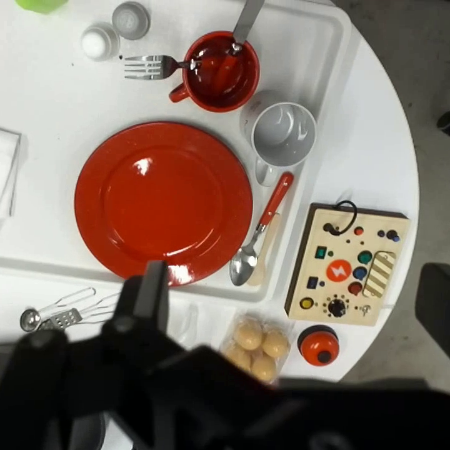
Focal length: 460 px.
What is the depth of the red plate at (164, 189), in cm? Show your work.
Physical size ≈ 25.2 cm
Edges: (76, 188), (250, 216)
Apparent size = √((250 − 76)² + (216 − 188)²) = 176 px
Distance = focal length × physical size / apparent size = 460 × 25.2 / 176 = 65.9 cm
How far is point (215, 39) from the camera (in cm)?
52.9
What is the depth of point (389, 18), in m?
1.28
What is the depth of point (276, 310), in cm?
75.8
